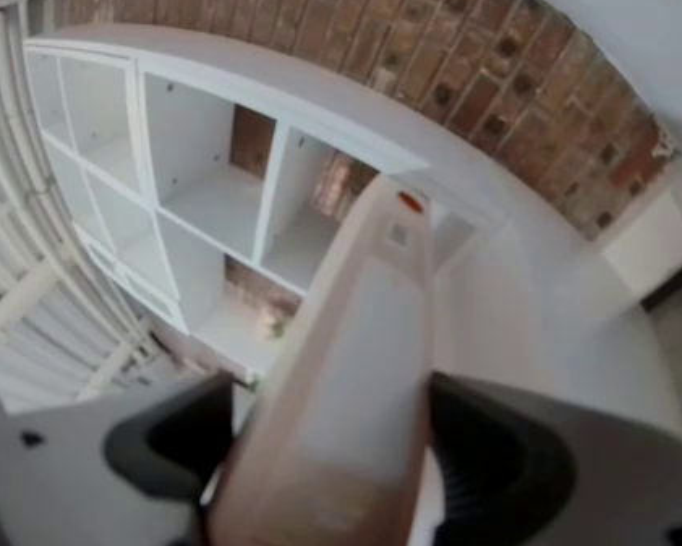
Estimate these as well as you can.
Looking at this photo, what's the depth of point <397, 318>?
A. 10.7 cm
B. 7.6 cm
A.
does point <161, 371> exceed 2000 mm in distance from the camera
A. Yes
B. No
A.
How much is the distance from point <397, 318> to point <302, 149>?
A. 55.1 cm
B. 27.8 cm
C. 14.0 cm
B.
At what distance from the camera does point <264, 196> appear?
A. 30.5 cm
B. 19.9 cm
A.
